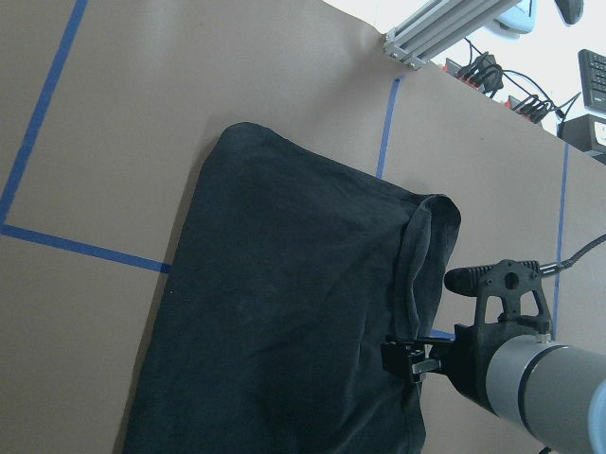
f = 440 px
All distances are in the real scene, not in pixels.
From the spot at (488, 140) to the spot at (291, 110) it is 0.360 m.
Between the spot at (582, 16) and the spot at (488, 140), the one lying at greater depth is the spot at (582, 16).
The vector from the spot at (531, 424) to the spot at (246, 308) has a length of 0.290 m.
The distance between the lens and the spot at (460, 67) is 0.837 m.
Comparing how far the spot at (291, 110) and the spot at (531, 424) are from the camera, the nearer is the spot at (531, 424).
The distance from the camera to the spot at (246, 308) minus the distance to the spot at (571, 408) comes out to 0.194 m.
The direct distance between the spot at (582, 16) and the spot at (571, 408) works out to 1.161 m.
